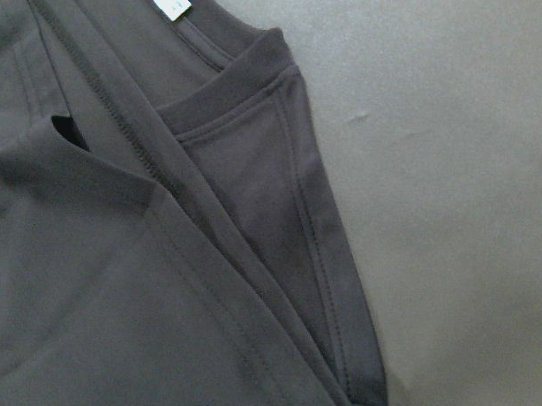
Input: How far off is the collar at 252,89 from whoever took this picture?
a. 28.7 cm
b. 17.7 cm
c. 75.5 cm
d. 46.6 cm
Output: b
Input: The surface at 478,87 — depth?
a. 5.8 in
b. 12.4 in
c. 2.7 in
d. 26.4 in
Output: a
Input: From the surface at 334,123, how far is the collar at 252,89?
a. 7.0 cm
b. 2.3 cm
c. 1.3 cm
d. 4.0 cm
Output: d
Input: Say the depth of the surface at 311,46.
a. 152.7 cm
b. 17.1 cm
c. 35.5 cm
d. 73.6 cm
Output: b
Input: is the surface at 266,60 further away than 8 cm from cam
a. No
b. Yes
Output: b
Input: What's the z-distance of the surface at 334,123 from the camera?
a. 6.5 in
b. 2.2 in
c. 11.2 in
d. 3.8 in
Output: a
